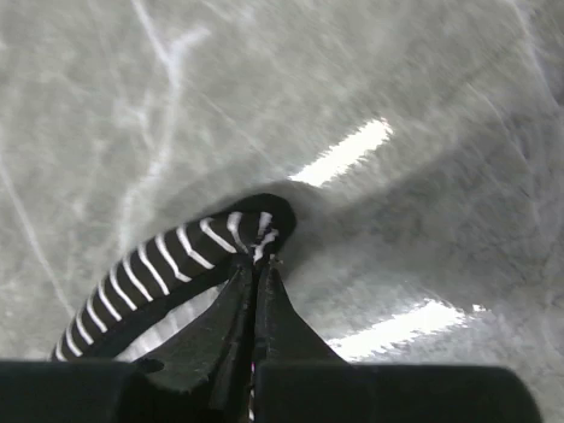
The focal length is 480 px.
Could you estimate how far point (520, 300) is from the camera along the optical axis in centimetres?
13.6

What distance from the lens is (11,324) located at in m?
0.266

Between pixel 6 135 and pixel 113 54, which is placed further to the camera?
pixel 6 135

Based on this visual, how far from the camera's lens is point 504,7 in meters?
0.117

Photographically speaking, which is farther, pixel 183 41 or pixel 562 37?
pixel 183 41

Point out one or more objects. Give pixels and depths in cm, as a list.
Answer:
- shoulder strap (169, 264): 18.6 cm

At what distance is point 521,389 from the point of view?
0.109 feet

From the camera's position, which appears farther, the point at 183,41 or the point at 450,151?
the point at 183,41

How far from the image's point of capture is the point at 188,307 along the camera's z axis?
196 mm

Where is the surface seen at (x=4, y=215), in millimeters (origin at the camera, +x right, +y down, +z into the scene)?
(-142, 2, 237)

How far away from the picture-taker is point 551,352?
0.446ft

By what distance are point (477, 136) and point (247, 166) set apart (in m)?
0.074

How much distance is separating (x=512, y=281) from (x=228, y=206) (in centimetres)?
9.6

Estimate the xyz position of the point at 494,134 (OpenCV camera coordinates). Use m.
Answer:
(0.056, -0.020, 0.126)

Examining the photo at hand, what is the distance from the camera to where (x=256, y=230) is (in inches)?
6.28

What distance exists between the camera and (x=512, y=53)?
11.9 centimetres

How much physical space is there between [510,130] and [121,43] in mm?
134
